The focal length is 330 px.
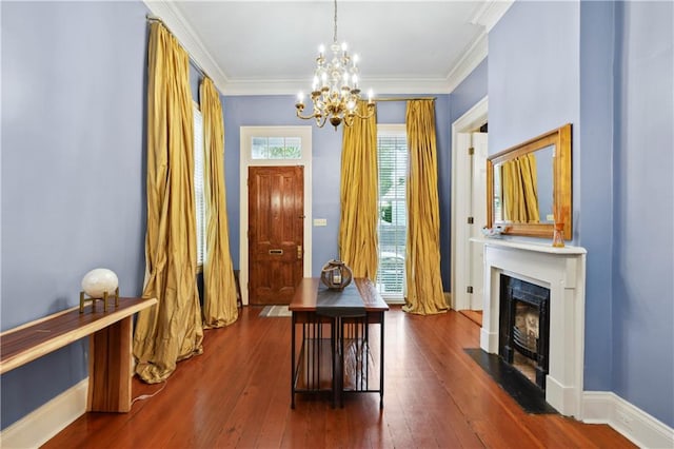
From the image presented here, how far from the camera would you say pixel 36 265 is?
1802mm

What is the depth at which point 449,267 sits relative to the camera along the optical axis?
4734 millimetres

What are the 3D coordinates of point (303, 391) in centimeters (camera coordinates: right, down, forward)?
(-23, 116, 226)

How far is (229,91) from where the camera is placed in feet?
15.6

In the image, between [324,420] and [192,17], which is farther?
[192,17]

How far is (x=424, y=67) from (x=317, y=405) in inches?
163

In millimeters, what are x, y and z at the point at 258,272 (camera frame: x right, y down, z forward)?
(-1154, 705, 4781)

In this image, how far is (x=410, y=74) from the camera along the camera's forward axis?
4.52 meters

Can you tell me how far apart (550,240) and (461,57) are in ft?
9.08

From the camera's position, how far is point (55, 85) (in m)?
1.90

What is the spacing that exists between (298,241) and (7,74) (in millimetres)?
3451

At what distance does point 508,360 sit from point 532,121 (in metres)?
2.04

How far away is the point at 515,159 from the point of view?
2777 millimetres

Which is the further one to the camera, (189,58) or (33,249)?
(189,58)

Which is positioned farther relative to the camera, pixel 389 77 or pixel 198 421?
pixel 389 77

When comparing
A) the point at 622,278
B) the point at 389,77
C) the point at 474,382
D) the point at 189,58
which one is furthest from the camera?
the point at 389,77

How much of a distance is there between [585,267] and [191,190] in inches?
126

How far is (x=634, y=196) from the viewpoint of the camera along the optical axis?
1939 millimetres

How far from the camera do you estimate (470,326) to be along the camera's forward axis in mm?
3918

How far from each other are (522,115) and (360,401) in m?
2.58

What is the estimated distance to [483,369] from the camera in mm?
2783

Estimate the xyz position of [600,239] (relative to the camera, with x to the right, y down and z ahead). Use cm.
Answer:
(168, 10, 207)

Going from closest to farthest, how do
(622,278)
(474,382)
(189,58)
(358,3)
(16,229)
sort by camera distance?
(16,229) → (622,278) → (474,382) → (358,3) → (189,58)
